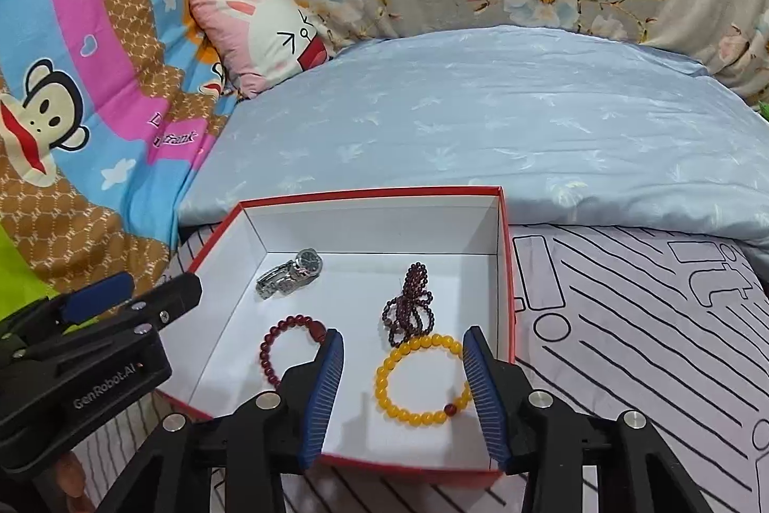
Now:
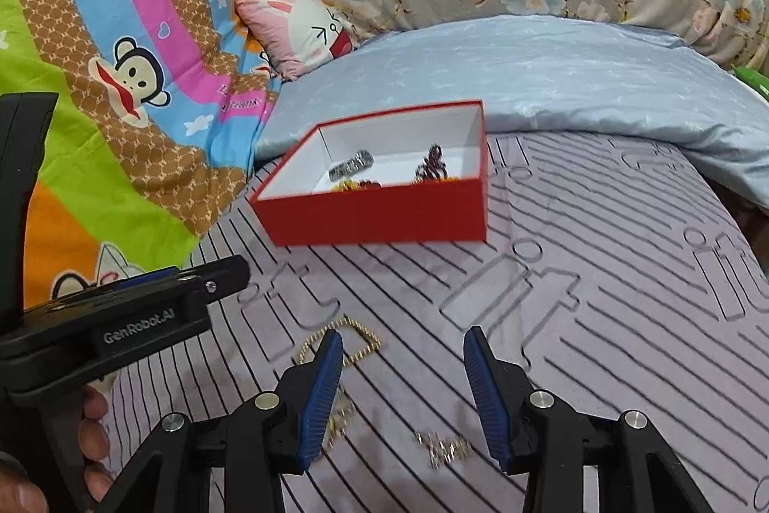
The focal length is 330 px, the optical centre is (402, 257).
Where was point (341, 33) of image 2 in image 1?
[314, 40]
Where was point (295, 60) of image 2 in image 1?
[254, 73]
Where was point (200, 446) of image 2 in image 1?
on the gripper
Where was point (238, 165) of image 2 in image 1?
[158, 237]
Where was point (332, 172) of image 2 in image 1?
[260, 284]
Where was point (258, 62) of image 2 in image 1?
[209, 77]
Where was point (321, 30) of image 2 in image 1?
[289, 36]
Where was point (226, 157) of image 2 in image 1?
[145, 223]
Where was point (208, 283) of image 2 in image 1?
moved
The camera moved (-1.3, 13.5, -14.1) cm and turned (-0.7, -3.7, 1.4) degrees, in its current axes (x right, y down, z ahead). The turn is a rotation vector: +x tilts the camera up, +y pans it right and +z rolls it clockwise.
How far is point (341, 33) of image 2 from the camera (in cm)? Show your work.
Match in image 1: (314, 40)
Lens distortion: too large to triangulate
Depth ~ 94.3 cm
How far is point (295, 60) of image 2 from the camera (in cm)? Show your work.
Match in image 1: (254, 73)
Lens distortion: too large to triangulate
Depth ~ 82.8 cm
